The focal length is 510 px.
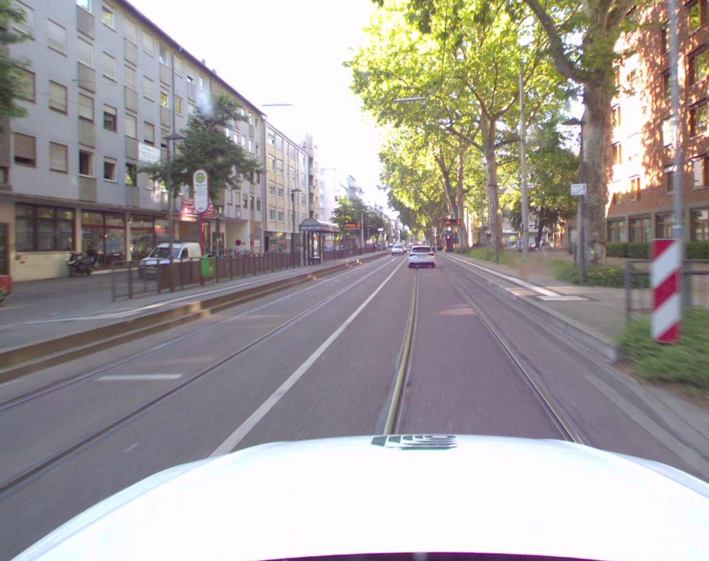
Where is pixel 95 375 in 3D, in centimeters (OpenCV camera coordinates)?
(-311, 112, 679)

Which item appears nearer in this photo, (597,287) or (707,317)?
(707,317)

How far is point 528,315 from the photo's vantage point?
920 cm

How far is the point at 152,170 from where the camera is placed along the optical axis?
91.6ft

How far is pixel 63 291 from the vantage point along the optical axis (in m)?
19.7

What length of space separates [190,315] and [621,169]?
38.0 meters

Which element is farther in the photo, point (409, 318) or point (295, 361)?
point (409, 318)

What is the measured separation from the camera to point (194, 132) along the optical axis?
29231 millimetres

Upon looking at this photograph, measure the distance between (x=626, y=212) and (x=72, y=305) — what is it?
37575 mm

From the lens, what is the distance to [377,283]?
64.1 ft

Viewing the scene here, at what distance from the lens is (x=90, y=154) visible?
2735 centimetres

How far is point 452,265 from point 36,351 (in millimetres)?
25378

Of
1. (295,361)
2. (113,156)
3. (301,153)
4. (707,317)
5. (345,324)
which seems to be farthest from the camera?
(301,153)

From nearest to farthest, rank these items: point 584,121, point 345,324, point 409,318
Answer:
point 345,324 → point 409,318 → point 584,121

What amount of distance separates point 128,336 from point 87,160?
2214cm

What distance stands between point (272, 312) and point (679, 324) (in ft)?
29.6

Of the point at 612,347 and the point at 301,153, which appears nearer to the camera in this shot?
the point at 612,347

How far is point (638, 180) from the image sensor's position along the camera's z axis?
3557 centimetres

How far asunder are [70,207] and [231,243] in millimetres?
25660

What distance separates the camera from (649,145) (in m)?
33.4

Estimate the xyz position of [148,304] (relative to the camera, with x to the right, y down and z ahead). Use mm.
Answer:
(-4449, 474, 11964)

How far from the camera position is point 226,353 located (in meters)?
7.76

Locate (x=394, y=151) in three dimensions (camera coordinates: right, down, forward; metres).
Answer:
(4.78, -14.66, 58.00)
